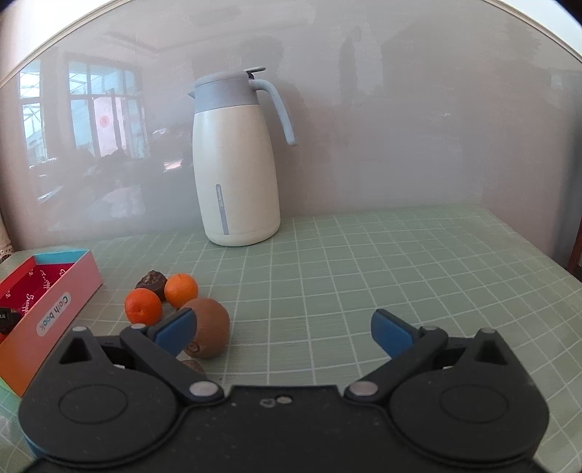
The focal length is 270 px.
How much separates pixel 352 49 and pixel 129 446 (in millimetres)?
546

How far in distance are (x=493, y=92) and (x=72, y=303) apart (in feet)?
2.79

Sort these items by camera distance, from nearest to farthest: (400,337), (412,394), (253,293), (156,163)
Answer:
(412,394)
(400,337)
(253,293)
(156,163)

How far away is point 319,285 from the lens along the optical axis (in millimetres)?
305

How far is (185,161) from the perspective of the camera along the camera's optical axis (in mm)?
471

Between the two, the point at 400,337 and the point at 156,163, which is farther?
the point at 156,163

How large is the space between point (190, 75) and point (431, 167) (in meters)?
0.50

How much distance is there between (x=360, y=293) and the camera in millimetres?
285

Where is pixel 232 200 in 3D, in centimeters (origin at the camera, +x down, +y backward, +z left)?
(-6.7, -37.2, 7.5)

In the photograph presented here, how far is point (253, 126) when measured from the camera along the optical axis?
349 millimetres

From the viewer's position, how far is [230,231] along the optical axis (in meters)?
0.39

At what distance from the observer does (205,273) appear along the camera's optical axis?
1.144 ft

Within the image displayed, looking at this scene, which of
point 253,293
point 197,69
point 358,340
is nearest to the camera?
point 358,340

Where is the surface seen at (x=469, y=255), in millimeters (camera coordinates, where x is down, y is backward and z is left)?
(11, -321, -260)

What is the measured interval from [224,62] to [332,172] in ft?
0.94

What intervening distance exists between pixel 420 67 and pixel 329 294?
1.512 ft

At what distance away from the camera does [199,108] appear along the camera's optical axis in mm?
341

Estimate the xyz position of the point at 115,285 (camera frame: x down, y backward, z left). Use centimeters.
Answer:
(5.3, -33.4, 24.8)

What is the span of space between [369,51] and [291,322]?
471 mm

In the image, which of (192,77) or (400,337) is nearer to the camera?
(400,337)

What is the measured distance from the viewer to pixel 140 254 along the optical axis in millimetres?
416

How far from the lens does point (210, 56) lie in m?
0.39
